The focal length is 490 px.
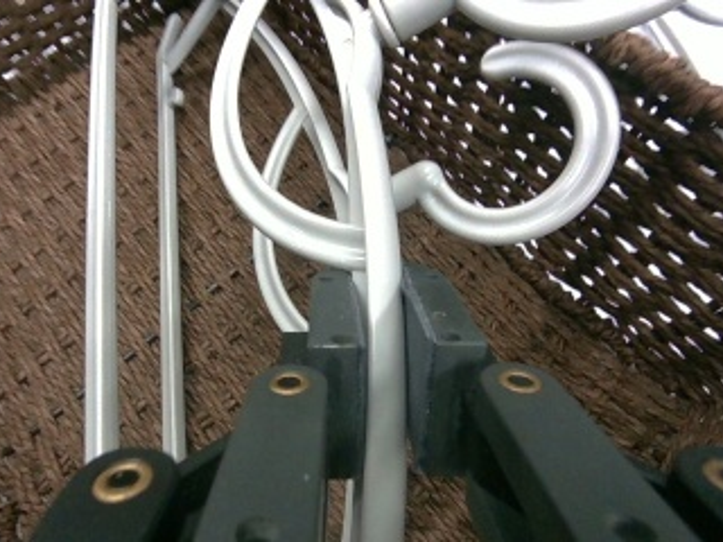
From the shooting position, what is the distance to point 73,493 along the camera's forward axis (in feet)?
0.176

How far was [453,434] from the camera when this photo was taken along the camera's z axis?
82 millimetres

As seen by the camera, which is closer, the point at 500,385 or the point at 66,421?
the point at 500,385

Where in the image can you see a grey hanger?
(369, 204)

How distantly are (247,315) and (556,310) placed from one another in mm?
143

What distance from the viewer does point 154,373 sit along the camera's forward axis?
214 millimetres

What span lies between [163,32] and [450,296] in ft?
0.926

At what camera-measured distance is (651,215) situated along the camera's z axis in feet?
0.561

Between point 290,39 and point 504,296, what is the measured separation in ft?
0.610

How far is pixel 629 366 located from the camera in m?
0.219

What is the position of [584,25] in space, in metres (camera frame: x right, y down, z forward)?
(0.052, -0.057, 0.117)

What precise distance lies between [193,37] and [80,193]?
0.107 metres

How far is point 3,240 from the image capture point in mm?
237

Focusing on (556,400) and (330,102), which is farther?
(330,102)

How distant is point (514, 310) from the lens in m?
0.230

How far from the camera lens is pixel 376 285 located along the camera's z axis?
0.350ft

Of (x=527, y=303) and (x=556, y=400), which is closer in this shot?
(x=556, y=400)

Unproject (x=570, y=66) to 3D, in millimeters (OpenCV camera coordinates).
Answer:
(58, -57, 139)
